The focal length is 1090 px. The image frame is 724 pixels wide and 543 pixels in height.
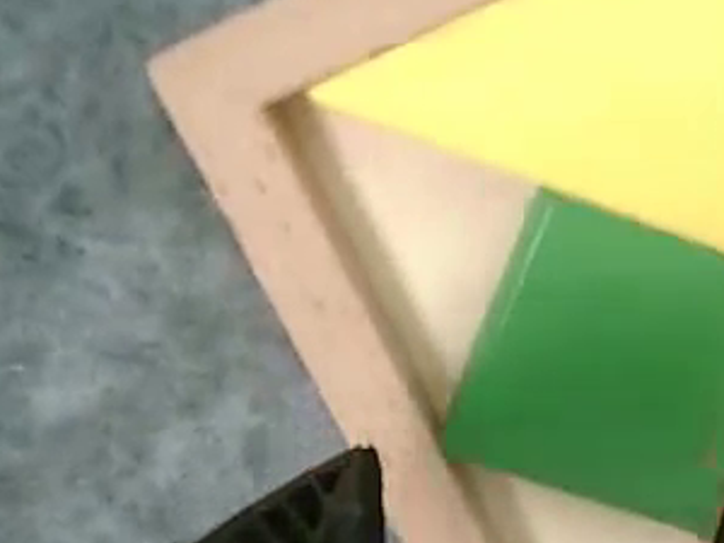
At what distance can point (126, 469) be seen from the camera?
0.150 m

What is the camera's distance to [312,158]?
13.1 centimetres

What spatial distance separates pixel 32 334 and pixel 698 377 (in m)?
0.085

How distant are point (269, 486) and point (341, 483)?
3.4 cm

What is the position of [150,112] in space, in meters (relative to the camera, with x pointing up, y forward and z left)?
(0.019, 0.135, 0.025)

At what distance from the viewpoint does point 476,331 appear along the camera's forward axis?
13.7 cm

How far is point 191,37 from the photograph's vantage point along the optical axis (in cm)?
13.2

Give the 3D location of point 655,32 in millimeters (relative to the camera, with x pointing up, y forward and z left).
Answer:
(26, 119, -32)

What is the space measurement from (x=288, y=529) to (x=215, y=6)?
0.200ft

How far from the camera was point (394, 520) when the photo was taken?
0.142 metres

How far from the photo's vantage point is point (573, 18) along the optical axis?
0.122m

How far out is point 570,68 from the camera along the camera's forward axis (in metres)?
0.121

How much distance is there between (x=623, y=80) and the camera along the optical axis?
12.0cm

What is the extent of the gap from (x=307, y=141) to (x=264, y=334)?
0.088 feet

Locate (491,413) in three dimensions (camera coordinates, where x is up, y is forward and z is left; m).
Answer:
(-0.018, 0.133, -0.016)

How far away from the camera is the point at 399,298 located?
137 millimetres

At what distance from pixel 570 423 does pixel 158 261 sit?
0.056 meters
